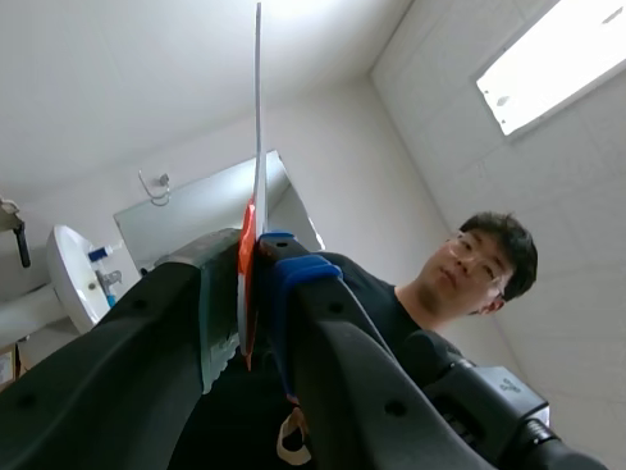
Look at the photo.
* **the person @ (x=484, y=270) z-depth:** 0.97 m
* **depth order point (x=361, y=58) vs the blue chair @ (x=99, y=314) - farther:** blue chair not visible
